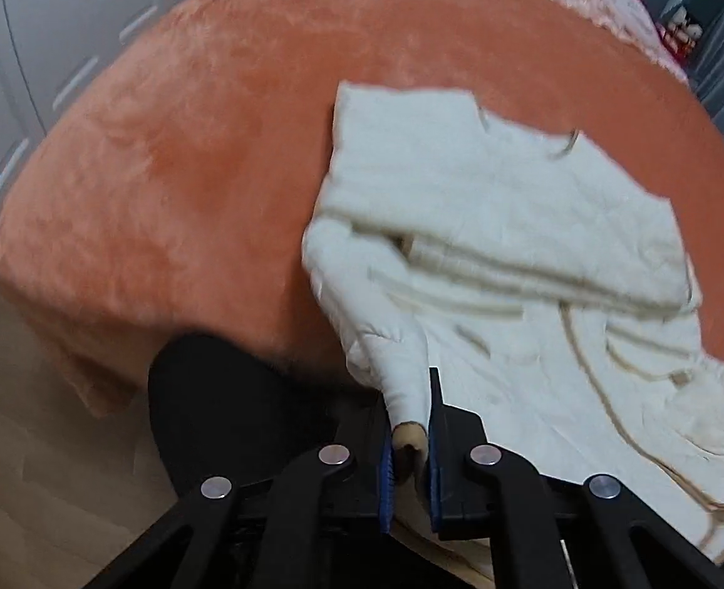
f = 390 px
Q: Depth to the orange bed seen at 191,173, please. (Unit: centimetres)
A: 34.7
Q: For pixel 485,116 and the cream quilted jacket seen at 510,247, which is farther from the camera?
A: pixel 485,116
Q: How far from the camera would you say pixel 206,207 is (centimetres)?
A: 33.3
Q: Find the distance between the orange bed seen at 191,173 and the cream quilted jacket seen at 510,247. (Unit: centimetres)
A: 31.9
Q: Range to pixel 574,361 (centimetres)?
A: 30.8
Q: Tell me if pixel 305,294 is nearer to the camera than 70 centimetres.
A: Yes
